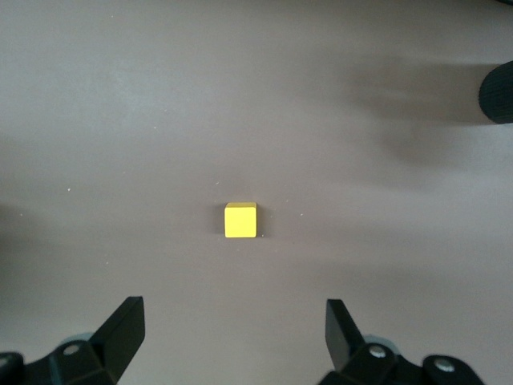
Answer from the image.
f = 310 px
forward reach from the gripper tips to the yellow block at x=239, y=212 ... 0.34 metres
